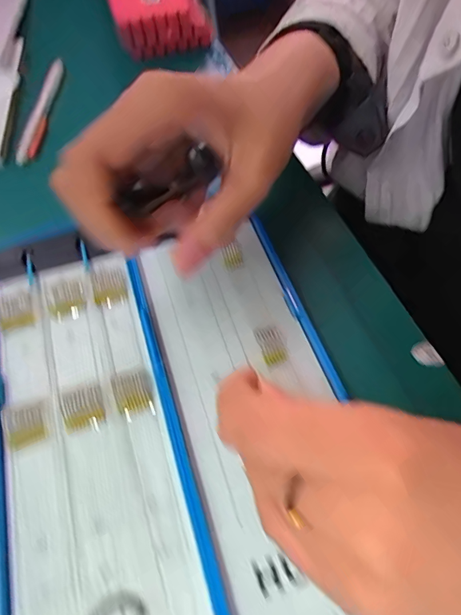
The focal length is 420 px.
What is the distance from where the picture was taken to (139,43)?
403 millimetres

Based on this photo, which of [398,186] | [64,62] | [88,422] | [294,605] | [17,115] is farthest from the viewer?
[64,62]

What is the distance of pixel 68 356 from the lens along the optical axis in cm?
23.7

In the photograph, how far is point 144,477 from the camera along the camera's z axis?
0.669ft

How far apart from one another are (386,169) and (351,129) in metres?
0.058

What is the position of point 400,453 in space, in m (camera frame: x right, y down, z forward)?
(0.045, 0.039, 0.113)

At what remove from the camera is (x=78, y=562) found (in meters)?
0.186

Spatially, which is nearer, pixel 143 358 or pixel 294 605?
pixel 294 605

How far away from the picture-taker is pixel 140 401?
221 mm

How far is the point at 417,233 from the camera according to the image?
0.346m

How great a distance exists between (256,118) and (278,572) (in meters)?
0.206

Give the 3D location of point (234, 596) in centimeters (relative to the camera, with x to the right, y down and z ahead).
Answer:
(0.2, 12.1, 17.8)

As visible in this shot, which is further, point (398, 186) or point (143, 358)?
point (398, 186)

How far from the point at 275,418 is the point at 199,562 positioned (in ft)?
0.332

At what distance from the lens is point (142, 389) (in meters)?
0.224

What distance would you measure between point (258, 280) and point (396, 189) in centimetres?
15.0

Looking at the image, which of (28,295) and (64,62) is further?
(64,62)

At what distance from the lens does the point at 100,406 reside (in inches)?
8.71

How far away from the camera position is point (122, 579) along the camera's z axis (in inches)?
7.19

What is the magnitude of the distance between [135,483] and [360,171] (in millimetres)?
281

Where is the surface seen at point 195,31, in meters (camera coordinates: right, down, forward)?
(-0.034, -0.268, 0.411)

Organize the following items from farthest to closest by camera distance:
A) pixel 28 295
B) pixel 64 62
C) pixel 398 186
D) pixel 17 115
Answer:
pixel 64 62 → pixel 17 115 → pixel 398 186 → pixel 28 295

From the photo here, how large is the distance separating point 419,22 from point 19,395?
0.314 meters
